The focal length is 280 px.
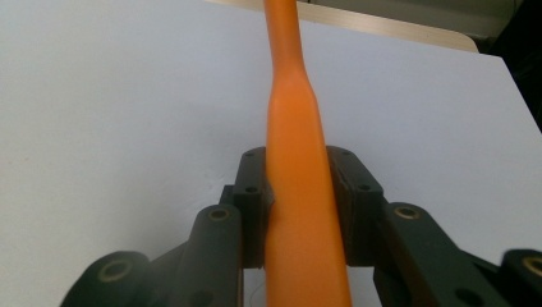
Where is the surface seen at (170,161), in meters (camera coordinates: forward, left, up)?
(0.173, 0.062, -0.005)

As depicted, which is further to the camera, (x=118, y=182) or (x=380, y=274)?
(x=118, y=182)

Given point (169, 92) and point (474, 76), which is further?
point (474, 76)

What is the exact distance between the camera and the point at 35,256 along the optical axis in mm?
132

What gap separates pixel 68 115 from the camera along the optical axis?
192mm

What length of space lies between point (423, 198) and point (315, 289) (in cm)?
12.9

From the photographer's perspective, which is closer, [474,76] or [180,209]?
[180,209]

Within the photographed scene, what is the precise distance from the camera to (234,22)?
0.973 feet

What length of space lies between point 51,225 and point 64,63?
155 millimetres

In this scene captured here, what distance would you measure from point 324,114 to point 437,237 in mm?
158

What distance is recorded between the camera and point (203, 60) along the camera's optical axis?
246 mm

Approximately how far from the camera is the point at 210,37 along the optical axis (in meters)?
0.27

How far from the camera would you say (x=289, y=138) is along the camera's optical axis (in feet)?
0.35

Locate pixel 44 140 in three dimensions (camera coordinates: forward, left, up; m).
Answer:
(0.177, 0.145, 0.009)

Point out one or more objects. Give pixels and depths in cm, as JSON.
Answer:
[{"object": "orange handle", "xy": [290, 96], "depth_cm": 13.3}]

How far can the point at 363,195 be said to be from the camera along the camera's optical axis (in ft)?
0.25

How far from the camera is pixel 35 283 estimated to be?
12.5 centimetres

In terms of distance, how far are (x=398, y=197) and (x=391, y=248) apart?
0.376 feet
